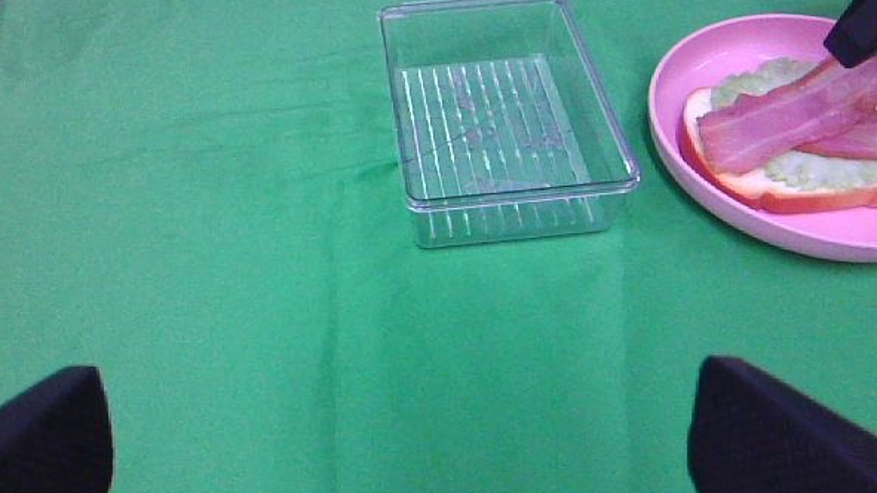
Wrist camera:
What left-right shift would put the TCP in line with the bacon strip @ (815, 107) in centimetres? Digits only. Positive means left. -26.4
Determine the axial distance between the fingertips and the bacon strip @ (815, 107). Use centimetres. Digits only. 34.9
